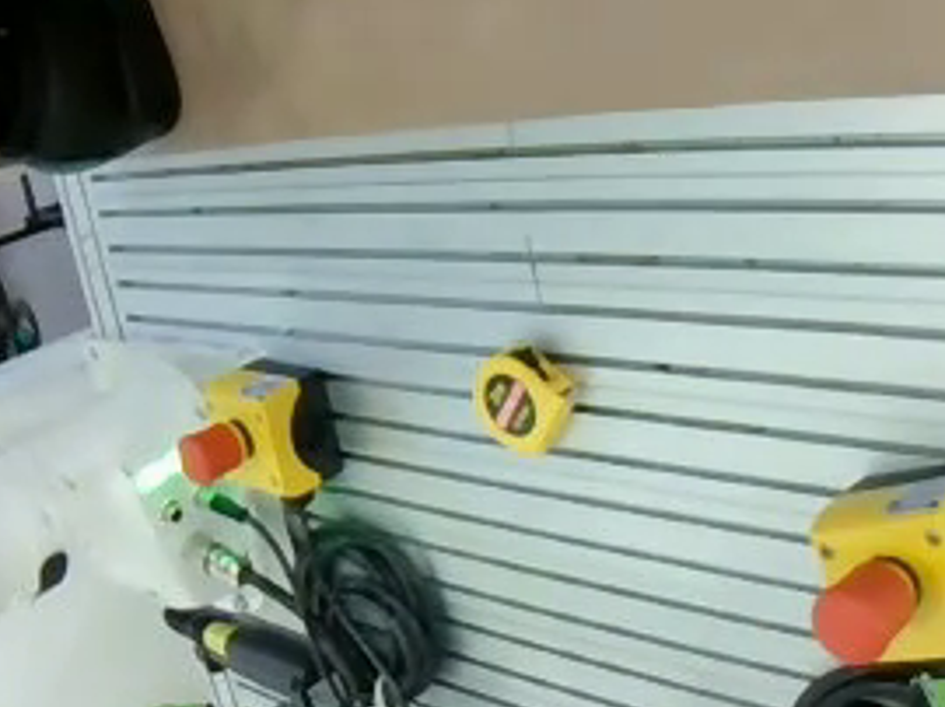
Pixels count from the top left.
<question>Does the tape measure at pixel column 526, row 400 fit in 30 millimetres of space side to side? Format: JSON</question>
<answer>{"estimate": false}</answer>
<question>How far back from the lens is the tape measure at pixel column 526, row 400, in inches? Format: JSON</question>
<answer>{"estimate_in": 28.7}</answer>
